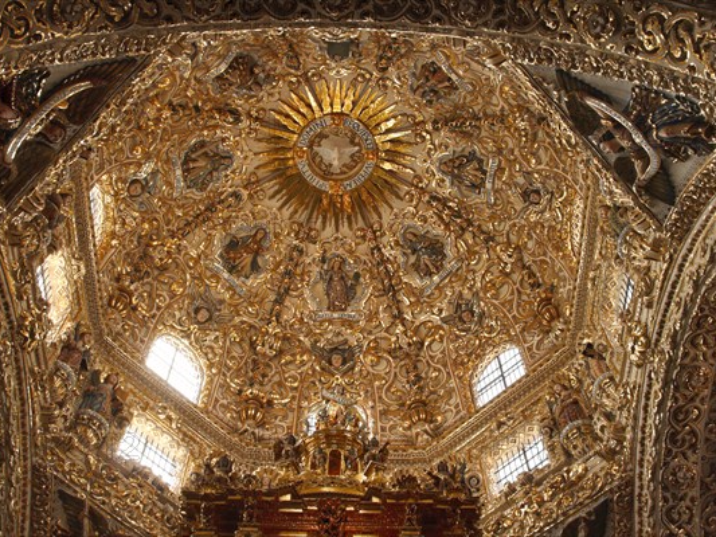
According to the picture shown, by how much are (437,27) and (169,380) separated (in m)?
10.2

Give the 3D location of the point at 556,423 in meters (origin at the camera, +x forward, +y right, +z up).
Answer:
(18.57, 3.70, -2.88)

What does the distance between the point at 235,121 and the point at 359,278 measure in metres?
4.63

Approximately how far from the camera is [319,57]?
20.7 meters

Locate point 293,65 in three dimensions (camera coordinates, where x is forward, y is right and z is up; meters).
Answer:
(20.86, -1.35, 4.25)

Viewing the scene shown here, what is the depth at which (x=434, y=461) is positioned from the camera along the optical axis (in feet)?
66.2

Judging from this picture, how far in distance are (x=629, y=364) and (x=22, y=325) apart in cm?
1000

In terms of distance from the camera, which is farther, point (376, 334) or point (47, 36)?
point (376, 334)

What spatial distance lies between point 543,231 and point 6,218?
34.9ft

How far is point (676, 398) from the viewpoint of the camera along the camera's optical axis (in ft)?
51.5

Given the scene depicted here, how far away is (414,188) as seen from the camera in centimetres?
2269

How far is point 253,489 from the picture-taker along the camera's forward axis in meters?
17.0

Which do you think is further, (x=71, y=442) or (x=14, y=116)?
(x=71, y=442)

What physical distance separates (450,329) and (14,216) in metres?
10.2

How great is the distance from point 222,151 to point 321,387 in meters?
5.64

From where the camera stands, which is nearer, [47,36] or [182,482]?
[47,36]

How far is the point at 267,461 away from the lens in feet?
66.6

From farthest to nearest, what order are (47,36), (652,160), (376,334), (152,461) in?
(376,334) > (152,461) > (652,160) > (47,36)

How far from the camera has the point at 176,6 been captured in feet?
44.5

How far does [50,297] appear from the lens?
17.6m

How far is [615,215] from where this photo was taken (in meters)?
17.1

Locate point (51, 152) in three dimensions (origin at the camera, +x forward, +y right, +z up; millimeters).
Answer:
(15654, -4804, 1823)

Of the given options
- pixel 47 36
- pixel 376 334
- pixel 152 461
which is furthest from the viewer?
pixel 376 334
